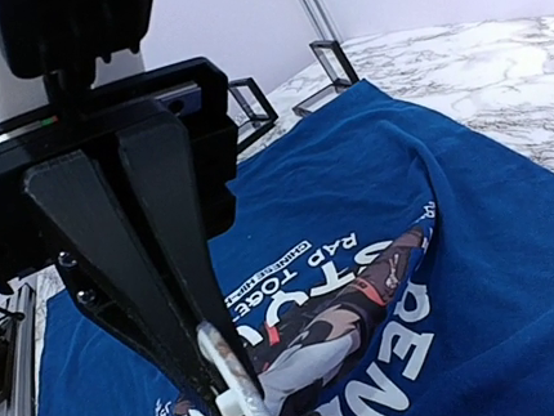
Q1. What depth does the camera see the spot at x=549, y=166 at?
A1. Approximately 25.4 cm.

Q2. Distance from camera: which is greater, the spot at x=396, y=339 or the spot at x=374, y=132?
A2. The spot at x=374, y=132.

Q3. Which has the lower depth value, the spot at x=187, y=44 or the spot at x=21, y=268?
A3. The spot at x=21, y=268.

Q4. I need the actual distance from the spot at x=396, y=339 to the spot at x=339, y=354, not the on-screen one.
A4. Approximately 4.1 cm.

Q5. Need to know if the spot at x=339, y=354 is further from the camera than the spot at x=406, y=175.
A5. Nope.

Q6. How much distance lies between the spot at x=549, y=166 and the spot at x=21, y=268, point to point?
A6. Approximately 29.8 cm.

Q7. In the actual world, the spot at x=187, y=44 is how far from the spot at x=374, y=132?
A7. Approximately 45.6 cm.

